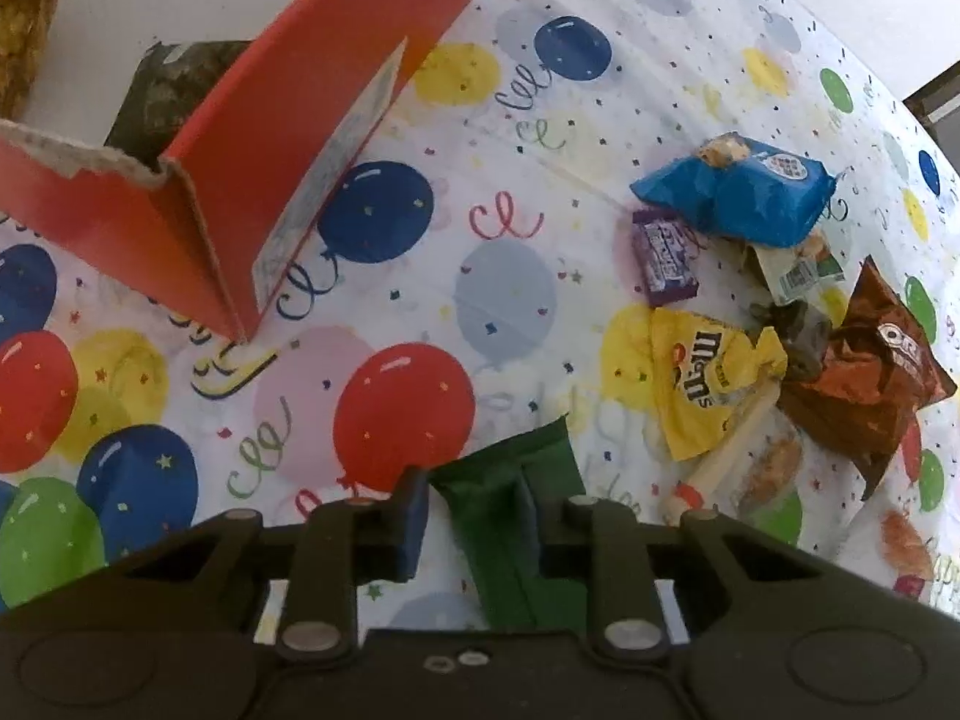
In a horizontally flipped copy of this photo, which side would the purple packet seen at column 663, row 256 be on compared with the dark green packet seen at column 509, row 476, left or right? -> Left
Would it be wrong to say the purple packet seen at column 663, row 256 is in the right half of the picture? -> No
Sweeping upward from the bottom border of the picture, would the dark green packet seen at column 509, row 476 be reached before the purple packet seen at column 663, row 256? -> Yes
